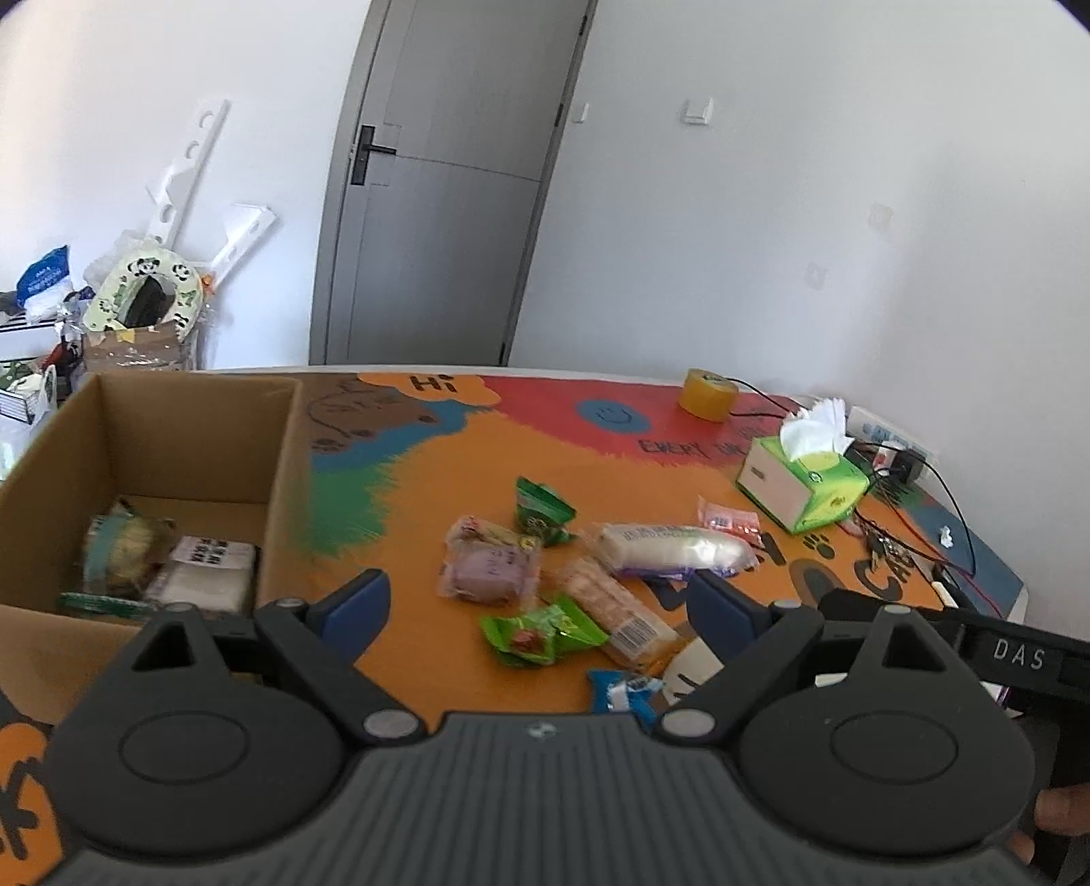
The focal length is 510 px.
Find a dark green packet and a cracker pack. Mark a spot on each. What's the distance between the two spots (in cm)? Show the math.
Dark green packet: at (542, 512), depth ≈ 35.4 cm
Cracker pack: at (610, 610), depth ≈ 29.8 cm
Gap across the image ≈ 6.9 cm
Depth gap = 35.4 − 29.8 = 5.6 cm
Total distance = √(gap across the image² + depth gap²) = √(6.9² + 5.6²) = 8.9 cm
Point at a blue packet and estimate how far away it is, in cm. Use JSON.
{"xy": [624, 689], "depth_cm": 23.9}
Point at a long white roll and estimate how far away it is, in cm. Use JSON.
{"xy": [672, 551], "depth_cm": 35.6}
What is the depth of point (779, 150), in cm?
94.3
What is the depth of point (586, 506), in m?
0.439
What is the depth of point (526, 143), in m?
1.781
